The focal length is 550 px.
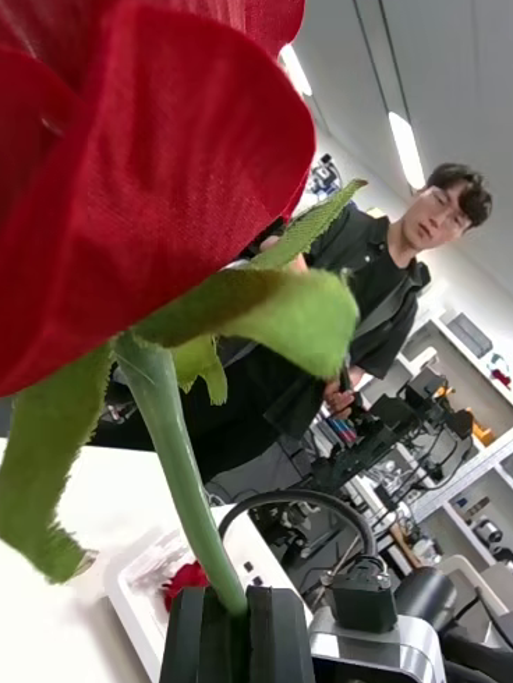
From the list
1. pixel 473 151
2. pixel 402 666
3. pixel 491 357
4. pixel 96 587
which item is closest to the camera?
pixel 402 666

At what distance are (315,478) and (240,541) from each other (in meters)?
0.32

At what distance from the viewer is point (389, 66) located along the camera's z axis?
4.70 m

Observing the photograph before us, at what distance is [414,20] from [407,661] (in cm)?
468.5

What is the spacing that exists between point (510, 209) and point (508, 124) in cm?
93.2

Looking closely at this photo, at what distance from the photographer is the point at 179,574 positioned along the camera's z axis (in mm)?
702

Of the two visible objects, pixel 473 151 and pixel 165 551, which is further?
pixel 473 151

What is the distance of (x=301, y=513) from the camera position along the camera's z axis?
1.23 metres

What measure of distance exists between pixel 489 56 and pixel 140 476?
12.547ft

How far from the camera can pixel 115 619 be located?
62.4cm

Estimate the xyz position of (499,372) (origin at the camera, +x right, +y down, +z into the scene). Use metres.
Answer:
(2.285, 0.293, 5.198)

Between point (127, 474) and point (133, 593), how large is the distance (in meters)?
0.23

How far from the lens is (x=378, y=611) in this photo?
167 millimetres

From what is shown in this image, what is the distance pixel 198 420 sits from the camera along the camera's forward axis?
153.3 cm

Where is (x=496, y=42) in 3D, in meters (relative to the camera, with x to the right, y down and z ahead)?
(1.525, -1.903, 3.443)

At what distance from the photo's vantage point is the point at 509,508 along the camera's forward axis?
15.394 feet

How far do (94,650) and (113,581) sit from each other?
70 millimetres

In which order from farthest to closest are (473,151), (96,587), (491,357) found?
(491,357)
(473,151)
(96,587)

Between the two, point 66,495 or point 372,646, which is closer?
point 372,646

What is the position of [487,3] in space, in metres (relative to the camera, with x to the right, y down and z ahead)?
(1.397, -2.054, 3.278)

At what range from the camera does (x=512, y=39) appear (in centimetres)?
332.4

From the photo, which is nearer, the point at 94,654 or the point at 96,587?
the point at 94,654

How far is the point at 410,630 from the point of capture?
0.17 m
